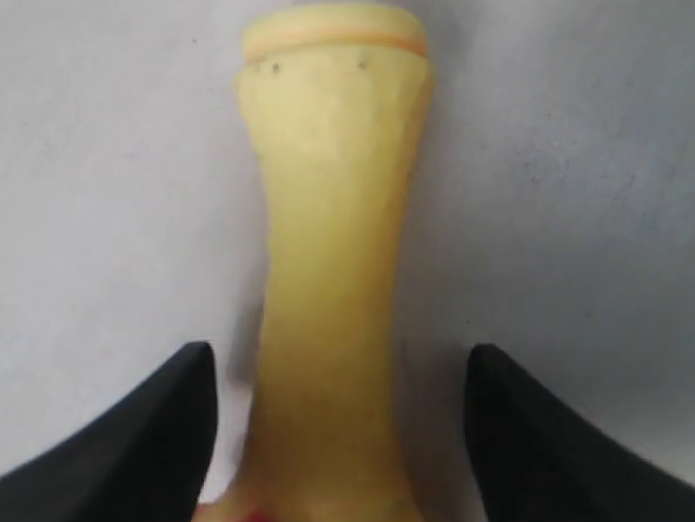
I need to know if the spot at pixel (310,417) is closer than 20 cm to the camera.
yes
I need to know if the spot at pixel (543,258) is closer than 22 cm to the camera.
yes
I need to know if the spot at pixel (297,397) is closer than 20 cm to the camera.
yes
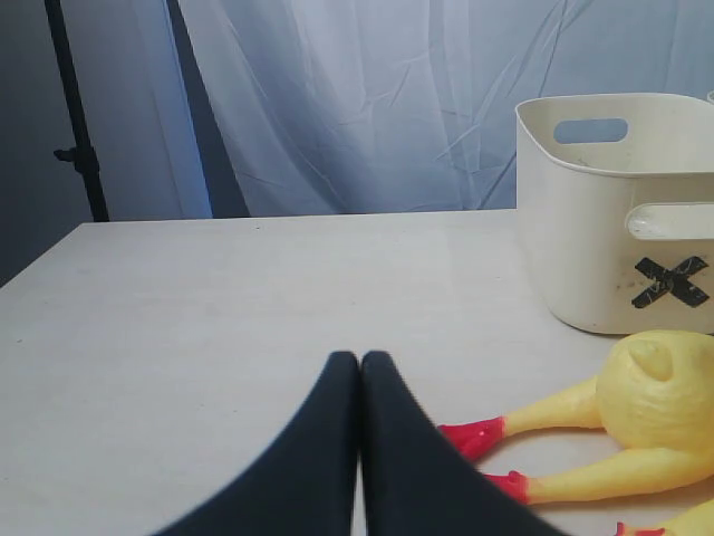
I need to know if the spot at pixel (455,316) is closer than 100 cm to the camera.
yes
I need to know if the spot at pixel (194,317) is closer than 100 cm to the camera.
yes
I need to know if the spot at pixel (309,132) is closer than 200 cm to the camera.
yes
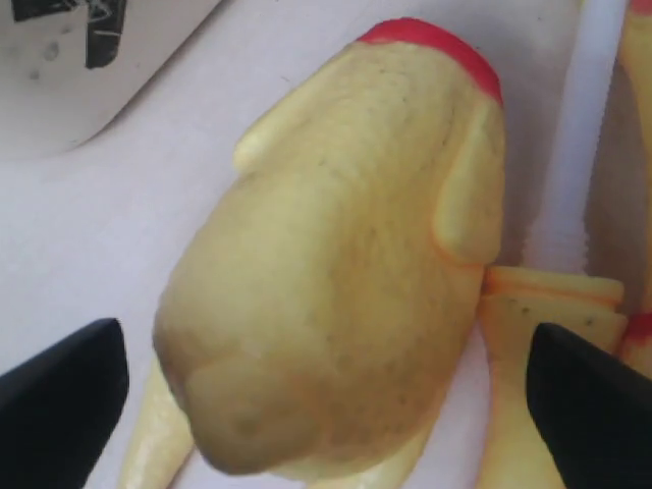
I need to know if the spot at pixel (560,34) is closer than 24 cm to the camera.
yes
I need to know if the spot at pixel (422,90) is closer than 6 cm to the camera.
no
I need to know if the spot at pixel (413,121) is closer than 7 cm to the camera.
no
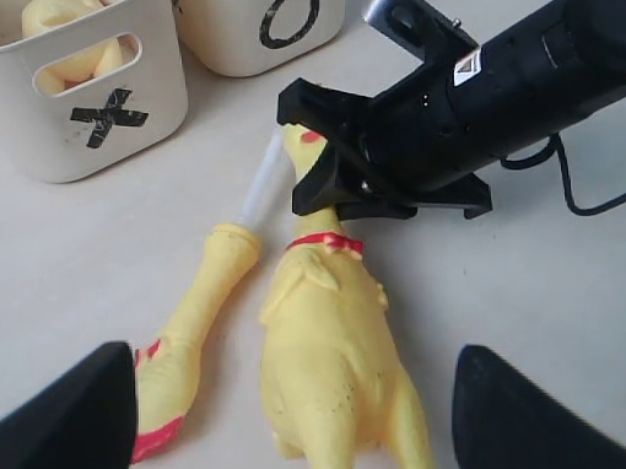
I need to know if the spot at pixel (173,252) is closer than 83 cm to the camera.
yes
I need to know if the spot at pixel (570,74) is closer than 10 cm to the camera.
no
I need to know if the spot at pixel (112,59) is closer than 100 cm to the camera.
yes
